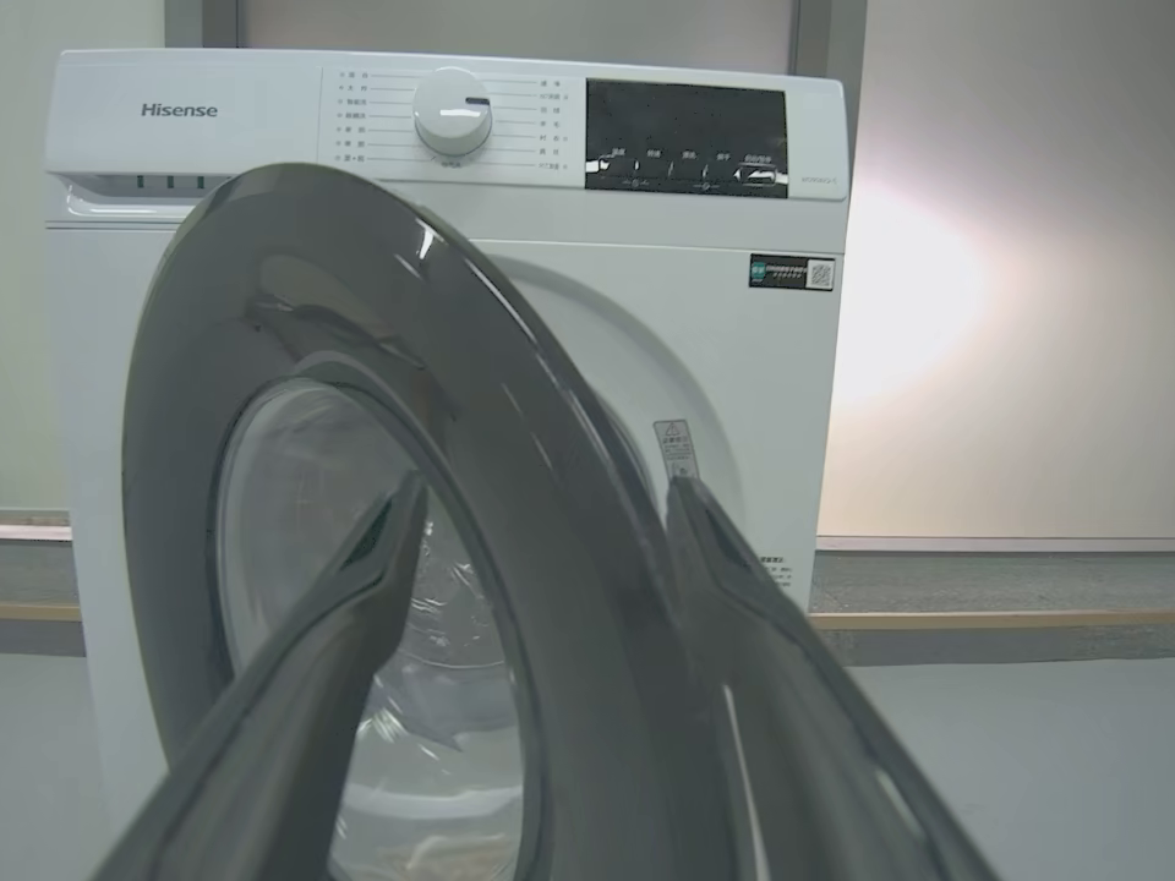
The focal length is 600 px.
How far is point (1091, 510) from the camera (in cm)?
152.2
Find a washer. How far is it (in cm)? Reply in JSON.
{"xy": [499, 215], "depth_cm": 41.5}
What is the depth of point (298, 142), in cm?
39.5
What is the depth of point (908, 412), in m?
1.470
